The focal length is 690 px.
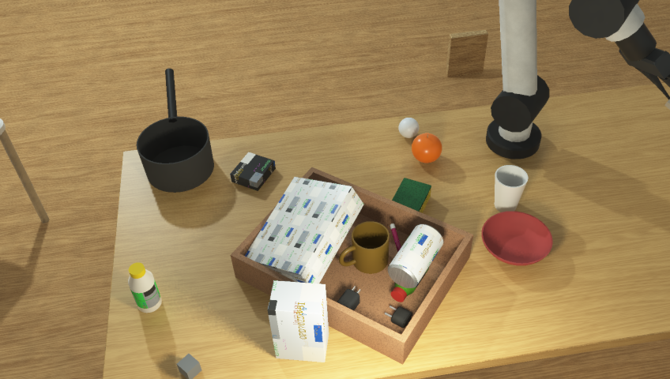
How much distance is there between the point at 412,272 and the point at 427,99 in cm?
171.0

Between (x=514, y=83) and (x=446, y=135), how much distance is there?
0.248 meters

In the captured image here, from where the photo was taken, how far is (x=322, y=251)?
1362 mm

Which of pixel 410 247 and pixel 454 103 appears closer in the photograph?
pixel 410 247

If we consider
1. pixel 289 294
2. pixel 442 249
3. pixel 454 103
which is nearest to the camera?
pixel 289 294

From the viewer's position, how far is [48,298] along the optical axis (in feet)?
7.445

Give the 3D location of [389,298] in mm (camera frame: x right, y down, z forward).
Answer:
(112, 222, 1403)

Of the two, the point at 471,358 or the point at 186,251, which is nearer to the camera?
the point at 471,358

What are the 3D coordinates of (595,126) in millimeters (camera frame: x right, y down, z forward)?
(662, -160, 1755)

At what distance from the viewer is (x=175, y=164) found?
1575 millimetres

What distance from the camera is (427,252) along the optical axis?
135.5cm

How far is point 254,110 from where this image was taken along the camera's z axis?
9.563 feet

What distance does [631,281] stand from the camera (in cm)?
141.6

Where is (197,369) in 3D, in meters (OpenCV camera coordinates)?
(-0.258, 0.336, 1.291)

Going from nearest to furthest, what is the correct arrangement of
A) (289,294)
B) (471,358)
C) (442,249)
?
1. (289,294)
2. (471,358)
3. (442,249)

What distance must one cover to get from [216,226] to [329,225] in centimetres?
32.2

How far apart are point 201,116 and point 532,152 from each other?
63.91 inches

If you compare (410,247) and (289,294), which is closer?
(289,294)

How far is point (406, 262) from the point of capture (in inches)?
52.35

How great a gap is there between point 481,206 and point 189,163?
0.678 m

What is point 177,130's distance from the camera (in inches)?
67.58

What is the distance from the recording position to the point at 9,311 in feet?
7.339

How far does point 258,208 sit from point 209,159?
17.9 centimetres
